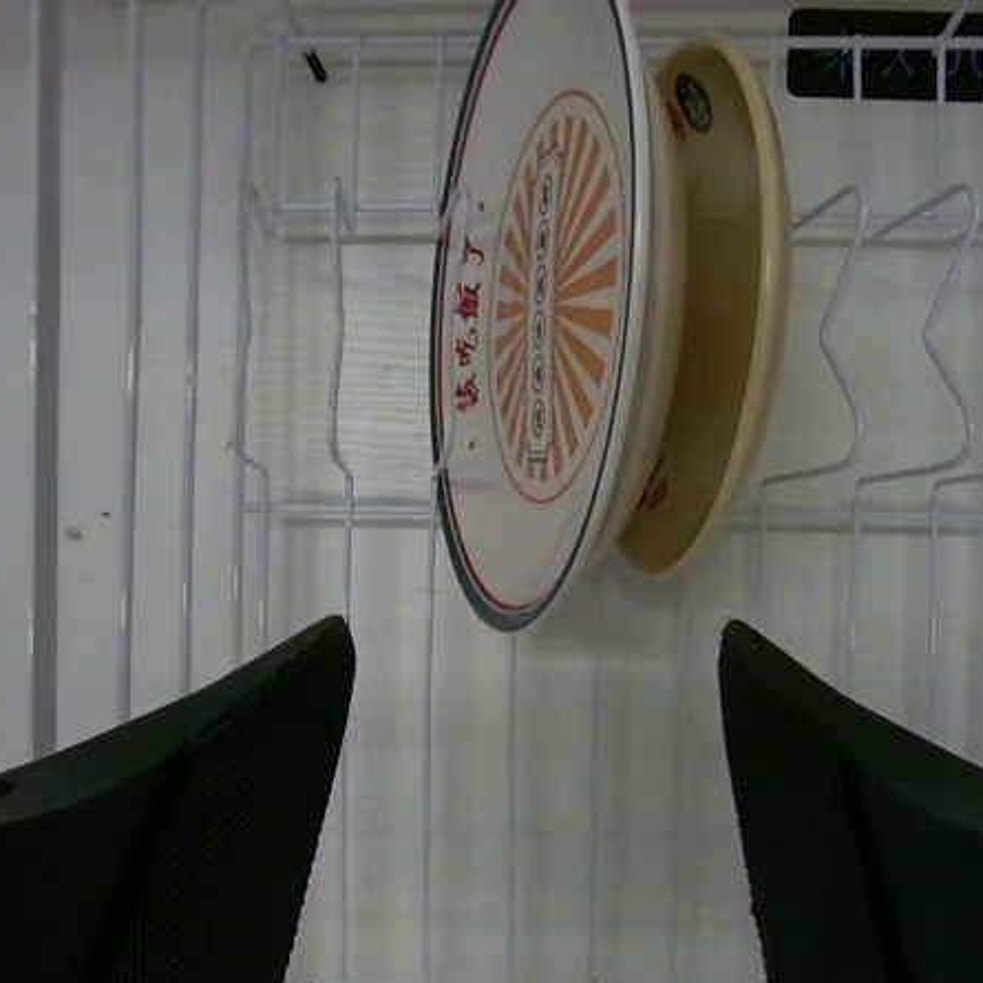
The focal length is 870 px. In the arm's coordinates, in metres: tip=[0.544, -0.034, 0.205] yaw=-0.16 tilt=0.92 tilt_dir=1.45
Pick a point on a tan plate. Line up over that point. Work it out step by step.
Tan plate: at (732, 153)
Going straight down, the gripper lands at: (559, 620)
Offset right in the picture ≈ 0.042 m
Offset up in the picture ≈ 0.120 m
Picture right, in the arm's axes = (cos(yaw), sin(yaw)) = (cos(-0.16), sin(-0.16)) = (0.987, -0.159)
Picture up, in the arm's axes = (-sin(yaw), cos(yaw)) = (0.159, 0.987)
Move = offset right · picture right + offset up · picture up = 0.042 · (0.987, -0.159) + 0.120 · (0.159, 0.987) = (0.061, 0.112) m
Goal = tip + move = (0.544, -0.034) + (0.061, 0.112) = (0.605, 0.078) m
Distance to move = √(0.061² + 0.112²) = 0.128 m
Lined up to begin with (within 0.02 m)? 0.128 ≥ 0.02, so no
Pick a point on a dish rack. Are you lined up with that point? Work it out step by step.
Dish rack: at (531, 873)
Going straight down, the gripper lands at: (559, 620)
Offset right in the picture ≈ -0.019 m
Offset up in the picture ≈ -0.106 m
Picture right, in the arm's axes = (cos(yaw), sin(yaw)) = (cos(-0.16), sin(-0.16)) = (0.987, -0.159)
Picture up, in the arm's axes = (-sin(yaw), cos(yaw)) = (0.159, 0.987)
Move = offset right · picture right + offset up · picture up = -0.019 · (0.987, -0.159) + (-0.106) · (0.159, 0.987) = (-0.036, -0.102) m
Goal = tip + move = (0.544, -0.034) + (-0.036, -0.102) = (0.508, -0.136) m
Distance to move = √((-0.036)² + (-0.102)²) = 0.108 m
Lined up (within 0.02 m)? 0.108 ≥ 0.02, so no
